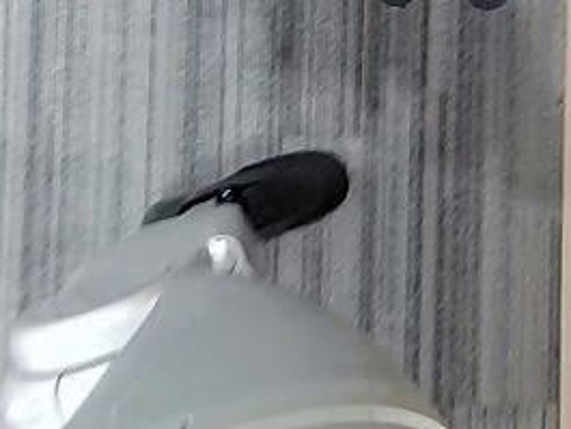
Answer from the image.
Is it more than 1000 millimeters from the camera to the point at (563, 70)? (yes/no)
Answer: no
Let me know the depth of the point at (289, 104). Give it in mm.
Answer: 605
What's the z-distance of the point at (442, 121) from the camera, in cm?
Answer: 62.3
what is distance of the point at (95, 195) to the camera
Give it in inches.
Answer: 23.4
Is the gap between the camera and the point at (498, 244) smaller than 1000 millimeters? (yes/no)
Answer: yes
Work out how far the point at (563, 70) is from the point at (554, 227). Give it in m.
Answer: 0.155
